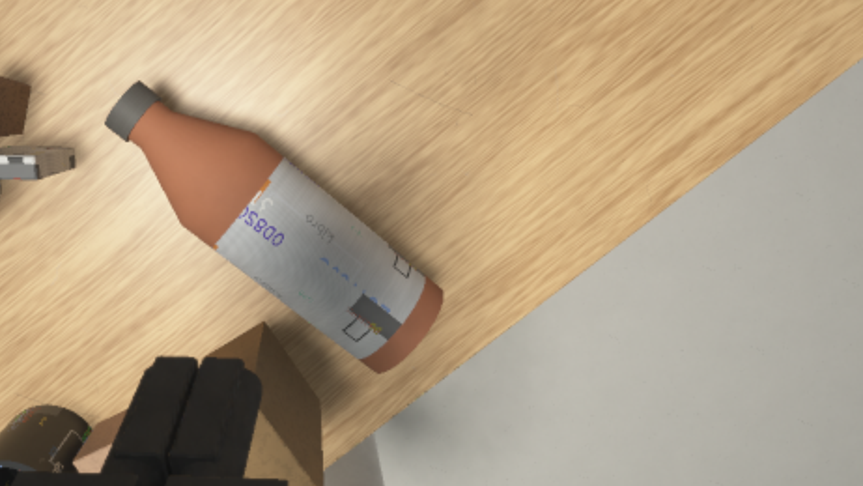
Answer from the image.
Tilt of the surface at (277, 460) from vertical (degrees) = 90
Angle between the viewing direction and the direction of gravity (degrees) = 16
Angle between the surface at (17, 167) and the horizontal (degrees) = 2
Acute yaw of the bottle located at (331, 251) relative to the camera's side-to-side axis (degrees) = 42
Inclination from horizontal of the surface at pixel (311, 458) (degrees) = 90
